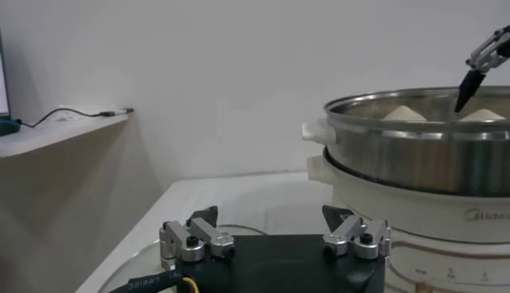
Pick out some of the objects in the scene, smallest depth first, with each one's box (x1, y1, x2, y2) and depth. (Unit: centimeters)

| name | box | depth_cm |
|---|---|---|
| stainless steel steamer | [324, 87, 510, 197] | 24.4 |
| white electric cooker | [302, 87, 510, 293] | 25.3 |
| computer monitor | [0, 32, 10, 119] | 69.6 |

